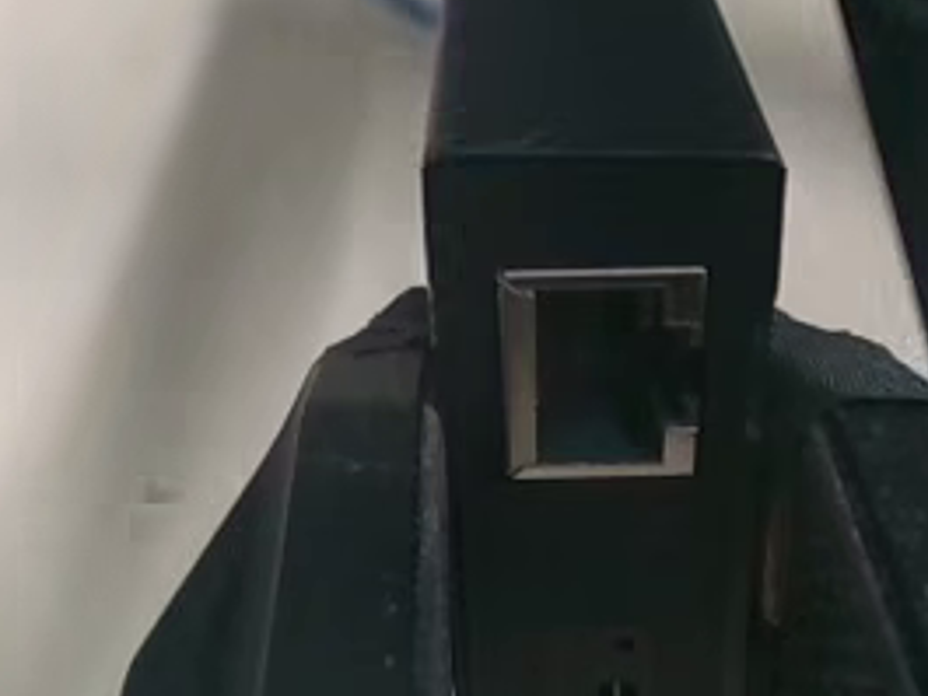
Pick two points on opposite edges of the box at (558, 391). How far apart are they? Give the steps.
Actual size ≈ 1.8 cm
Edge pixels: (435, 391), (758, 391)
Size in pixels = 758 - 435 = 323 px
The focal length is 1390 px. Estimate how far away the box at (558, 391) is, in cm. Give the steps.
Depth = focal length · actual size / size in pixels = 1390 · 1.8 / 323 = 7.7 cm
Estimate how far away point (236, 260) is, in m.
0.271
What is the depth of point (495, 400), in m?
0.079
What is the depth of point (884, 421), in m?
0.073
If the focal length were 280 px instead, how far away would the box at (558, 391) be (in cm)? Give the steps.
Depth = focal length · actual size / size in pixels = 280 · 1.8 / 323 = 1.6 cm
